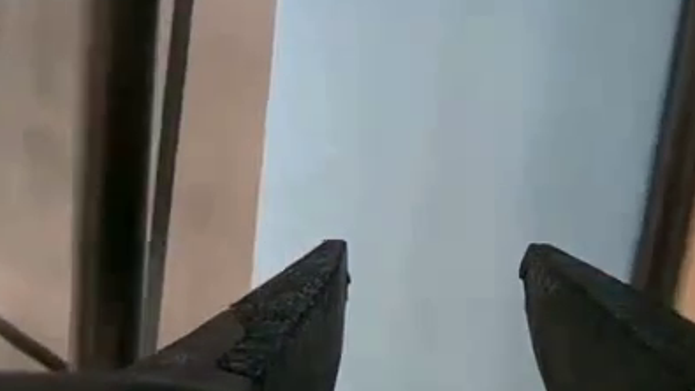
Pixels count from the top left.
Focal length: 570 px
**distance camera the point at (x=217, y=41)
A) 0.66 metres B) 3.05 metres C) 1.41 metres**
C) 1.41 metres

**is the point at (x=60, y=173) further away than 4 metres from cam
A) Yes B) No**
B) No

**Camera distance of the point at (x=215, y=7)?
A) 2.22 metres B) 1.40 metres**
B) 1.40 metres

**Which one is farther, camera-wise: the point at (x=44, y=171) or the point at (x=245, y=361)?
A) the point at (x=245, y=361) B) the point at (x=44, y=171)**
B) the point at (x=44, y=171)

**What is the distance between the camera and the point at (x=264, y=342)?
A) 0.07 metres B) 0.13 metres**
A) 0.07 metres

